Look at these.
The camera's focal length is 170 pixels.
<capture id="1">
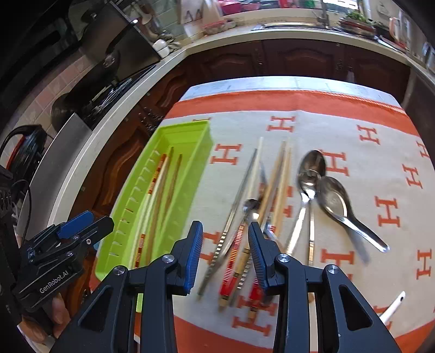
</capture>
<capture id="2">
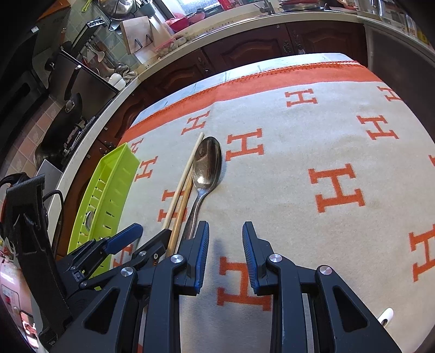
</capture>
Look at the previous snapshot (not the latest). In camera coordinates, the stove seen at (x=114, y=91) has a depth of 48.0 centimeters.
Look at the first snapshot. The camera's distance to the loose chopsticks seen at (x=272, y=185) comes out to 21.5 centimeters.
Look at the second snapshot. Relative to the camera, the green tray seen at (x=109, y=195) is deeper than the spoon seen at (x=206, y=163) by 3.5 centimeters.
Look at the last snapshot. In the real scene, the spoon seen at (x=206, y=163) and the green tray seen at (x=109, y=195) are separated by 16.8 centimeters, point to point.
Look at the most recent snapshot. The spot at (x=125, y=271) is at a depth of 6.4 centimeters.
